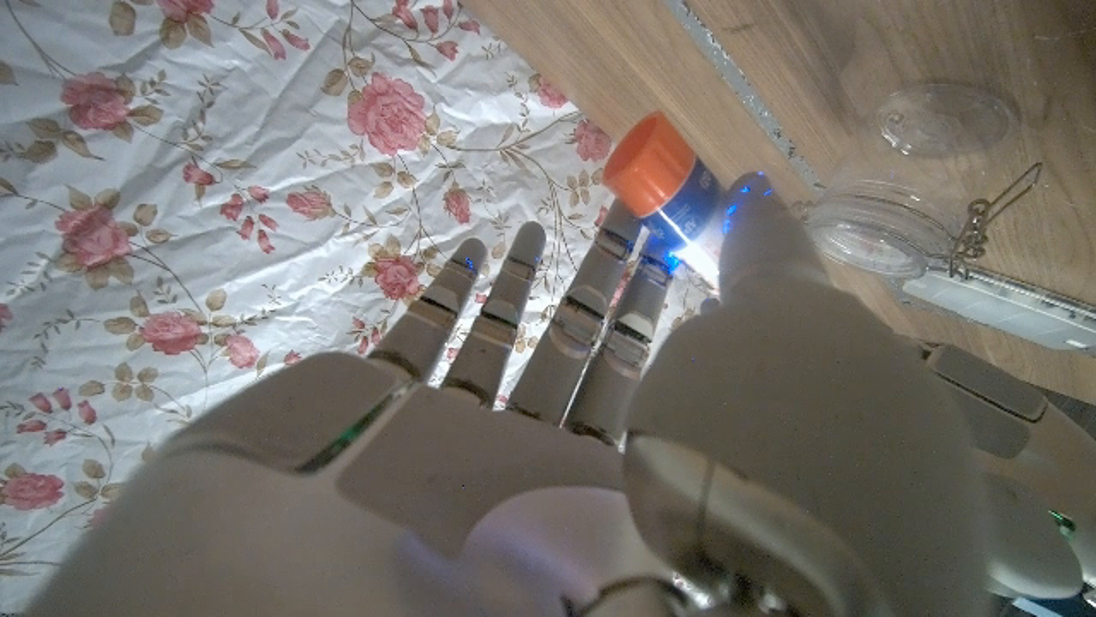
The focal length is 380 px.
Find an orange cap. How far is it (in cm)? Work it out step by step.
Location: (653, 160)
Edge pixels: (623, 138), (675, 193)
Span in the image = sqrt((675 - 623)^2 + (193 - 138)^2) = 76 px
Actual span ≈ 2.3 cm
Depth = focal length * actual span / span in the image = 380 * 2.3 / 76 = 11.5 cm
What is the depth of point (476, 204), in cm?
50.8
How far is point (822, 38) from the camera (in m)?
0.234
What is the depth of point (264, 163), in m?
0.410
